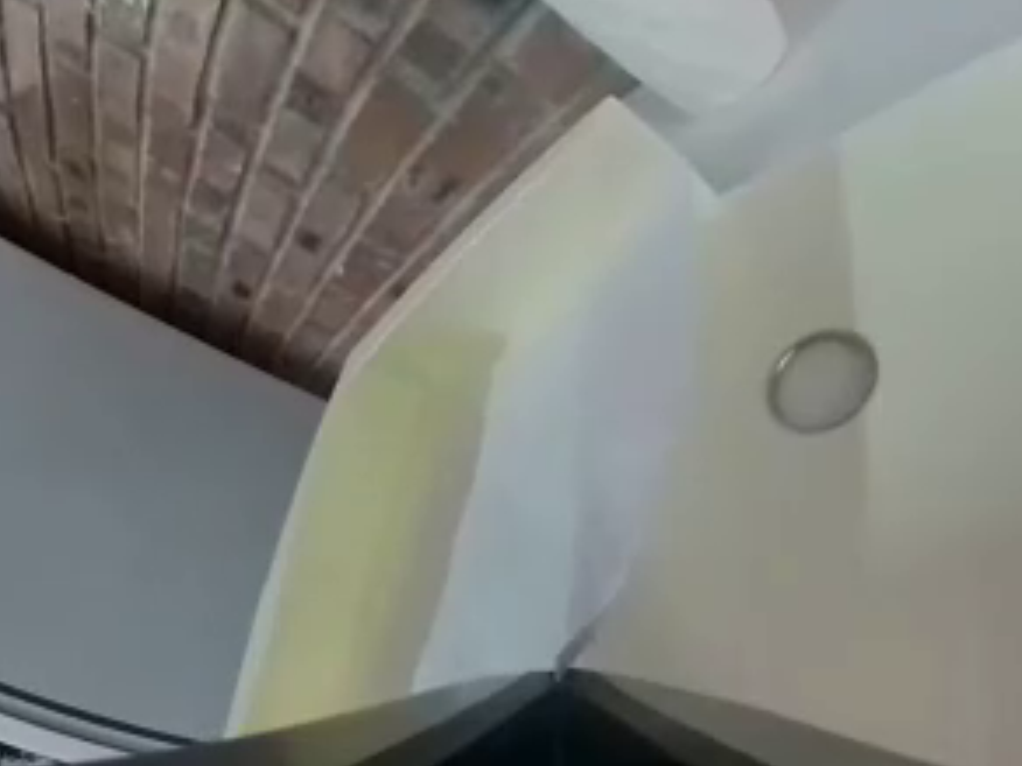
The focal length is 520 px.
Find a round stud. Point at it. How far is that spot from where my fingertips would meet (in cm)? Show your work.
Where the fingertips would meet: at (538, 676), depth: about 10.7 cm
Round stud: at (820, 383), depth: about 12.4 cm
Forward = object depth - fingertip depth = 12.4 - 10.7 = 1.7 cm
Right of the fingertips: about 6.9 cm
Down from the fingertips: about -6.4 cm
Distance = sqrt(forward^2 + right^2 + down^2) = sqrt(1.7^2 + 6.9^2 + (-6.4)^2) = 9.6 cm
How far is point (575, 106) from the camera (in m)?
0.332
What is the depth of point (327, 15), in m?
0.285
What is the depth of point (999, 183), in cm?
10.3
